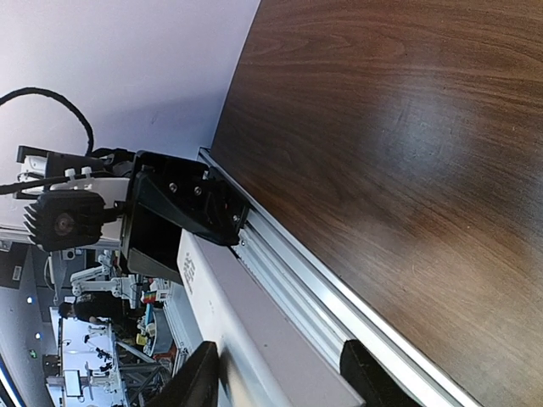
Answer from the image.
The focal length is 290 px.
Based on this photo, what's the distance between the surface at (x=501, y=359) and the surface at (x=235, y=86)? Tell me briefly.
roughly 64.5 cm

depth of the surface at (x=501, y=359)
Tell me briefly.
15.9 cm or so.

Given the surface at (x=235, y=86) and the surface at (x=483, y=304), return the one closer to the camera. Answer in a sentence.
The surface at (x=483, y=304) is closest.

Of the two, the surface at (x=57, y=234) and the surface at (x=516, y=241), which one is farther back? Tell me briefly.
The surface at (x=516, y=241), by depth.

Find the depth of the surface at (x=198, y=236). Answer in a sentence.
The surface at (x=198, y=236) sits about 16.4 cm away.

Estimate the camera's range to the surface at (x=38, y=197). Answer in a sentence.
The depth is 13.0 cm.

In three-dimensional space, how far apart are the surface at (x=516, y=241) and the surface at (x=57, y=234)? Answer in a sentence.
It comes to 32.5 cm.

Judging from the image, how far is the surface at (x=198, y=236) from the surface at (x=483, y=304)? Answer in a sentence.
That's roughly 22.7 cm.

